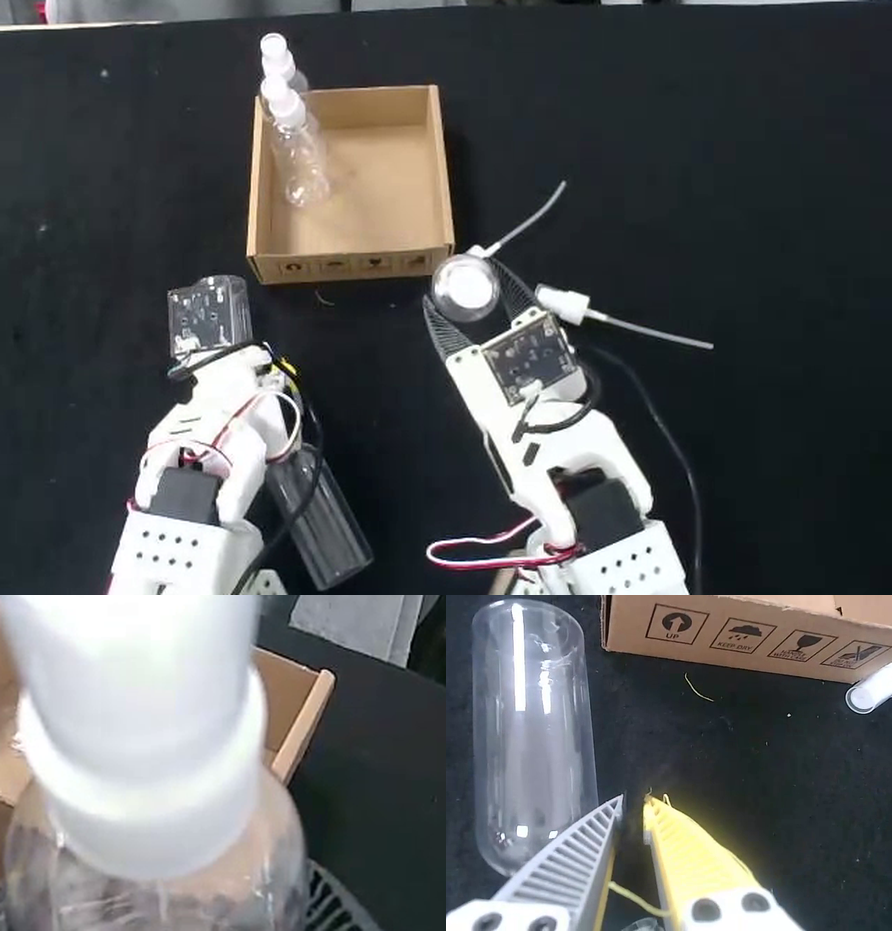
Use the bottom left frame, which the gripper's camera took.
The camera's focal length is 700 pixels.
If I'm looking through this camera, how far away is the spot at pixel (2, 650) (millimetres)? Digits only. 328
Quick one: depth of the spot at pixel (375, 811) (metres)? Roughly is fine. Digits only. 0.33
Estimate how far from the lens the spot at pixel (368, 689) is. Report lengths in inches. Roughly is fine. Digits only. 16
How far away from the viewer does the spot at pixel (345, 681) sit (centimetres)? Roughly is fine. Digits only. 40
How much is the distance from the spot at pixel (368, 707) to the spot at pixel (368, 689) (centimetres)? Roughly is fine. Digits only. 2
